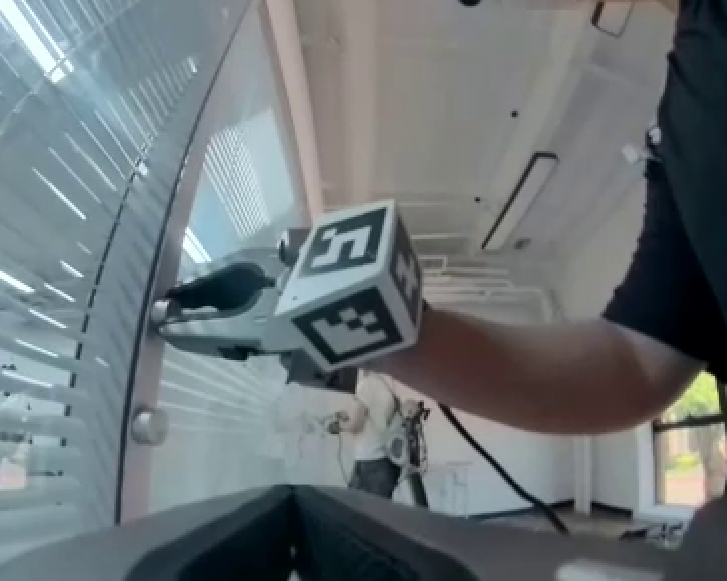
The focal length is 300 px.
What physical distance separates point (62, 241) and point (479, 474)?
3.936 m

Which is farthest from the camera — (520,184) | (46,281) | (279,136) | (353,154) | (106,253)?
(353,154)

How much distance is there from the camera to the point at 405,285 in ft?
0.563

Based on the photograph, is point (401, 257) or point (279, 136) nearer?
point (401, 257)

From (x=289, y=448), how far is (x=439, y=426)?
9.600 ft

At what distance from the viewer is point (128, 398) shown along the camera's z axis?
0.575 ft

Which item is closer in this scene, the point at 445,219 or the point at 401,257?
the point at 401,257

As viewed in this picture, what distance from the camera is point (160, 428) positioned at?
0.599 feet

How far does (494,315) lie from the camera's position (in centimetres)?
412.2

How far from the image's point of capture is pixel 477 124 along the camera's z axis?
2.608 metres

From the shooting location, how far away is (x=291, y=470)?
3.012ft

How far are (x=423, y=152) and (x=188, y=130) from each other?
288.1cm

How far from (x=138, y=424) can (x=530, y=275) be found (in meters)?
4.522

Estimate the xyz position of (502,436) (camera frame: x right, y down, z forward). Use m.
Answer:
(1.739, 1.652, 3.352)

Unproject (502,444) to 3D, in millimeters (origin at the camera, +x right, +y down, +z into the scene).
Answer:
(1740, 1735, 3310)

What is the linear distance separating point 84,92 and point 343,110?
267.0cm

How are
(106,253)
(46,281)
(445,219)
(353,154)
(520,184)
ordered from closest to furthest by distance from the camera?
1. (46,281)
2. (106,253)
3. (520,184)
4. (353,154)
5. (445,219)

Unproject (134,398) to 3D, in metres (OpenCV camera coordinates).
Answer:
(-0.177, 0.083, 0.179)

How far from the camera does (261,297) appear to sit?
205mm

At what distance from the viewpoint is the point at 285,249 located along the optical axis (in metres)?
0.216

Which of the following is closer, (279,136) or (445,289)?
(279,136)

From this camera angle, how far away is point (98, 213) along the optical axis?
180 mm

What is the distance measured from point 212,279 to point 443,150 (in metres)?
3.066
